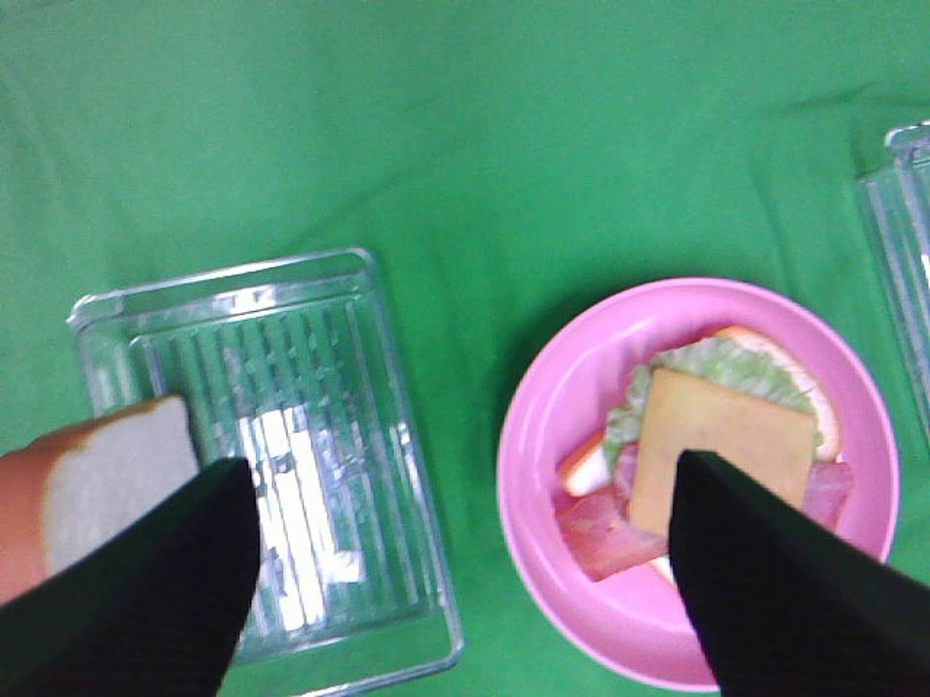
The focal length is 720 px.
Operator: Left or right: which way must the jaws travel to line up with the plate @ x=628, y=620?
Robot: right
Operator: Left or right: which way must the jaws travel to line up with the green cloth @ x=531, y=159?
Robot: right
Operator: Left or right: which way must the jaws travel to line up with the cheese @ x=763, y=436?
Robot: right
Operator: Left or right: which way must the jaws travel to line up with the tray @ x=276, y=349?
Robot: left
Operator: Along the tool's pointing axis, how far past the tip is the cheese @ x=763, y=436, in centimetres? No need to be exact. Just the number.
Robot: 21
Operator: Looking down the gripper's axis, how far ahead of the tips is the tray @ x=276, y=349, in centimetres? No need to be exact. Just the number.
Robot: 24
